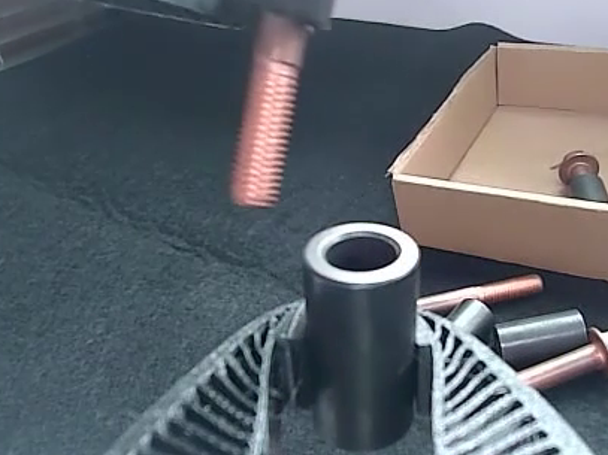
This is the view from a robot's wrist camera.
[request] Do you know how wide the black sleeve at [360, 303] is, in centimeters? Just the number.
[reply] 1.9
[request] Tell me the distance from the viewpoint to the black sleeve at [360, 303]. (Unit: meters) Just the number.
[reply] 0.112
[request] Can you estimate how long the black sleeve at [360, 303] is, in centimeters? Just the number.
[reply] 4.2
